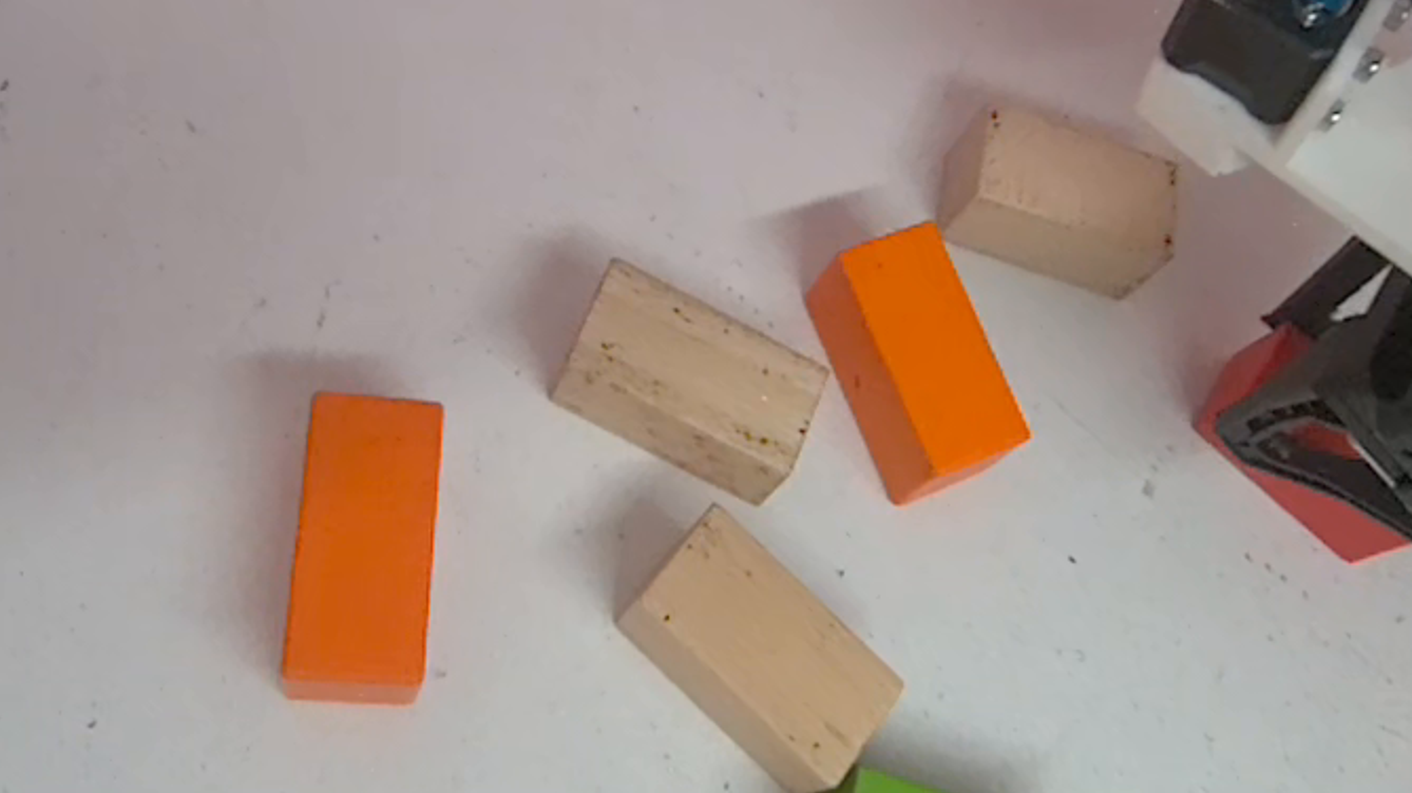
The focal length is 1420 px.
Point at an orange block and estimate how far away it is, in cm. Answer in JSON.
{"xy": [933, 401], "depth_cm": 35.6}
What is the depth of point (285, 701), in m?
0.318
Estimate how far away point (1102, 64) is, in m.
0.439
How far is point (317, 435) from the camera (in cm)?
31.1
